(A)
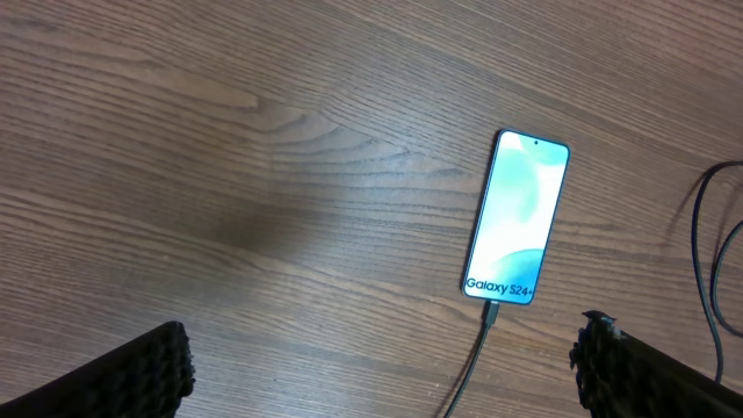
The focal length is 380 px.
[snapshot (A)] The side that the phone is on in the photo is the right.
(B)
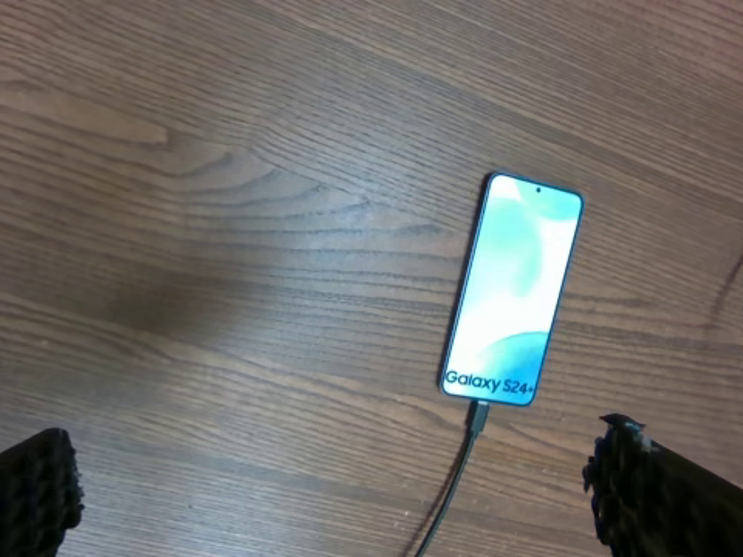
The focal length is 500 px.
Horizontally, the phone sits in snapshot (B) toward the right.
